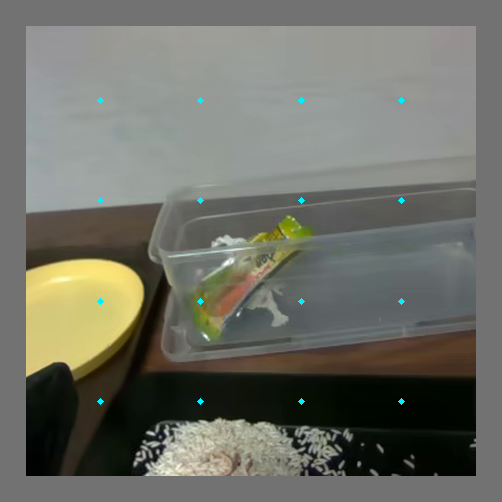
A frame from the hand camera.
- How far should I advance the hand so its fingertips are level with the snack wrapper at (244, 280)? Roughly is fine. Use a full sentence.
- Only counting the approach direction, the snack wrapper at (244, 280) is forward of the fingertip plane by 9 inches.
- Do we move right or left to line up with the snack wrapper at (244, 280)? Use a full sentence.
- Relative to the gripper, the snack wrapper at (244, 280) is on the left.
